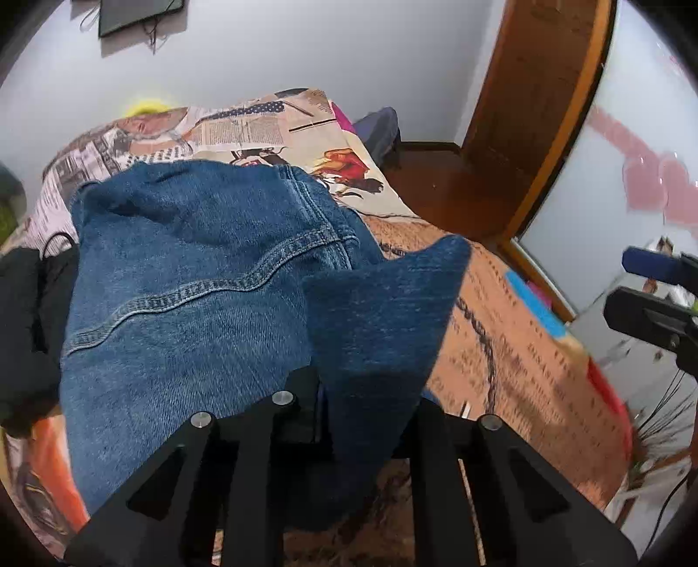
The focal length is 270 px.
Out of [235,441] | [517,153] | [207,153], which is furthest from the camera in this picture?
[517,153]

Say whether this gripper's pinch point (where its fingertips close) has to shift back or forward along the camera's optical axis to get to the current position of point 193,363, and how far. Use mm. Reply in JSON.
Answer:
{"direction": "back", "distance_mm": 24}

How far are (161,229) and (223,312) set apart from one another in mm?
90

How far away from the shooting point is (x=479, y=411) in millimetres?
145

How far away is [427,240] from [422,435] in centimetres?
22.8

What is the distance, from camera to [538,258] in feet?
3.37

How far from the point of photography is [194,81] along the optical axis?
2.619 ft

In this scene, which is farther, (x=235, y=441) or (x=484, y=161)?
(x=484, y=161)

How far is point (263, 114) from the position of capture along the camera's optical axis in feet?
1.56

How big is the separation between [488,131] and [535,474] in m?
2.12

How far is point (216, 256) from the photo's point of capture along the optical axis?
0.15 metres

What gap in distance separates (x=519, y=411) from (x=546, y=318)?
0.501 feet

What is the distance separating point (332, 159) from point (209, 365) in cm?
47.0

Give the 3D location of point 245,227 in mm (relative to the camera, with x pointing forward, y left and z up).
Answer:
(154, 64, 33)

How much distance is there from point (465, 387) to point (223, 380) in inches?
5.76

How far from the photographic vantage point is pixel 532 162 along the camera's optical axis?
4.371 feet

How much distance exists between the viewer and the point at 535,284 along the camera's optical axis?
102.5 cm

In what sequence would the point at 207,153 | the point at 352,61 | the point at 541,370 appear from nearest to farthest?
the point at 541,370 → the point at 207,153 → the point at 352,61

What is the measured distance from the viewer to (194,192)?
15.8cm

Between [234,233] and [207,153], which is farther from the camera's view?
[207,153]

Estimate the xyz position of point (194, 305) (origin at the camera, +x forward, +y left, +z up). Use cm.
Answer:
(12.9, 8.4, -1.3)

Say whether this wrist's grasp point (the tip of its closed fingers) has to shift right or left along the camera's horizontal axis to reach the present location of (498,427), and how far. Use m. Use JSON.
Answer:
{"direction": "right", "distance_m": 0.043}

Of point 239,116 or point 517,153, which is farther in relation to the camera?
point 517,153

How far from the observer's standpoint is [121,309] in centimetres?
11.7

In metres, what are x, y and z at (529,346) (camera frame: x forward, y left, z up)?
(0.207, -0.170, -0.061)

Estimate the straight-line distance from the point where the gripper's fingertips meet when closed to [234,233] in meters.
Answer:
0.10

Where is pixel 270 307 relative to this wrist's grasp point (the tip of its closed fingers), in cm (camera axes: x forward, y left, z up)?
(0.6, 4.1, 2.1)
